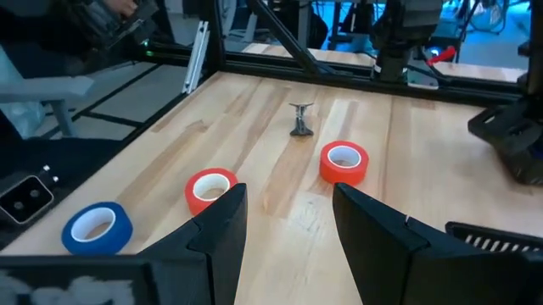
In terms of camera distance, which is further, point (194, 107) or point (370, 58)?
point (370, 58)

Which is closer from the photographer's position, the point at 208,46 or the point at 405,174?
the point at 405,174

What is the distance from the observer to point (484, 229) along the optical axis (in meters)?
0.232

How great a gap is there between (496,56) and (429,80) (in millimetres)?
2798

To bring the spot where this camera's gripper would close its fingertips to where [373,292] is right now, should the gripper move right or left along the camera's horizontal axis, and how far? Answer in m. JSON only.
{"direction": "right", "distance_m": 0.018}

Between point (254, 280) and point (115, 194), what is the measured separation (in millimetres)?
211

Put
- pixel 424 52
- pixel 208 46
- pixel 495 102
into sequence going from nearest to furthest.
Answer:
pixel 495 102, pixel 424 52, pixel 208 46

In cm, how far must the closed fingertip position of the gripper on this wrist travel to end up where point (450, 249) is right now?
5.8

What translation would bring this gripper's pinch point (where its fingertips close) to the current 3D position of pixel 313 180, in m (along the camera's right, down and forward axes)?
(0.045, 0.020, 0.246)

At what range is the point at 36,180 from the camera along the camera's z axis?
31.1 cm

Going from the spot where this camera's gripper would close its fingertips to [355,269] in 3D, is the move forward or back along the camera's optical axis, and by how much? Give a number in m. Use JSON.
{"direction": "back", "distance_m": 0.023}

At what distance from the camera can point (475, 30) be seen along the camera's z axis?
3.055 m

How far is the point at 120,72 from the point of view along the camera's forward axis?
279.0cm

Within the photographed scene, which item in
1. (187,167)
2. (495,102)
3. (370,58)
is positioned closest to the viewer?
(187,167)

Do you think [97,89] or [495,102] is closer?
[495,102]

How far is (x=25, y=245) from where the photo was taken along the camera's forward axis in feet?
0.963

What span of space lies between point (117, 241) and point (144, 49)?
56.9 cm

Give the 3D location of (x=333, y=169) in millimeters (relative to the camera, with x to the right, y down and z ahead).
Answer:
(77, 22, 336)

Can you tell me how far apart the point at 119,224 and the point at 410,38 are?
492 millimetres

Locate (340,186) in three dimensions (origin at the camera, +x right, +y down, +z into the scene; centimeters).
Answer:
(2.5, 1.3, 10.0)

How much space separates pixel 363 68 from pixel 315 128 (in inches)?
8.30

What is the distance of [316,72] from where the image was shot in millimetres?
553

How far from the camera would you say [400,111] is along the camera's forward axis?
472 mm

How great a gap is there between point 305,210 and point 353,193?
0.768ft

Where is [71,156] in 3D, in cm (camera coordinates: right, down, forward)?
(-29.1, 0.8, 40.2)

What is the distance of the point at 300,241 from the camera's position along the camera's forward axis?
289 mm

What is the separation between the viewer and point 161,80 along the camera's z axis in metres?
2.590
